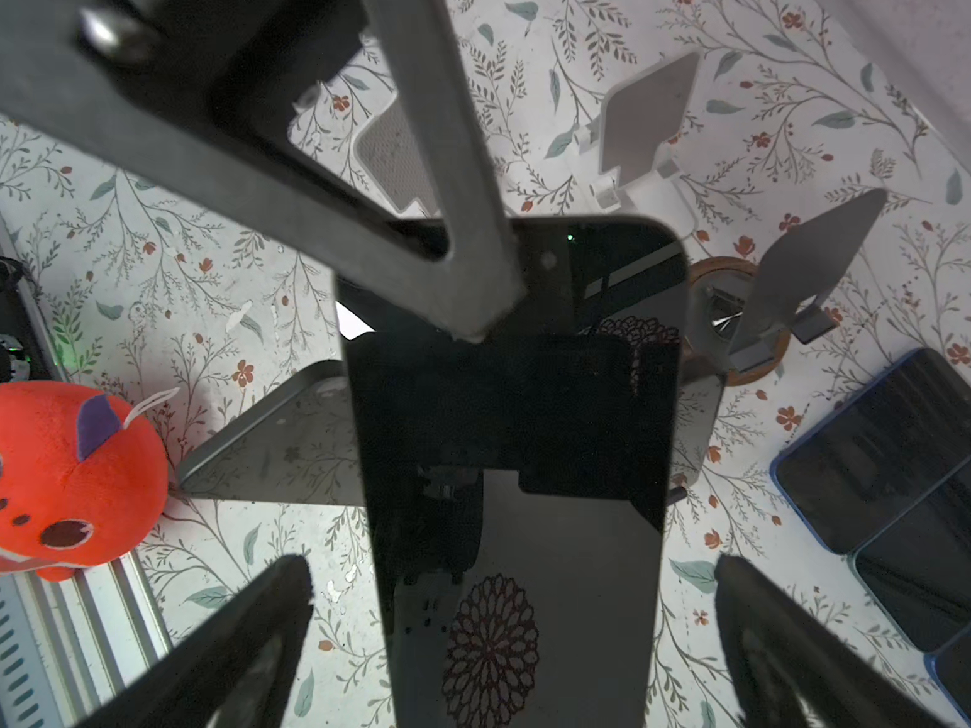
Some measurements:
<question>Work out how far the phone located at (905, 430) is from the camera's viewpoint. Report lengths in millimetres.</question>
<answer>296 mm.</answer>
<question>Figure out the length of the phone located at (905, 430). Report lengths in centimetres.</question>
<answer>14.7 cm.</answer>
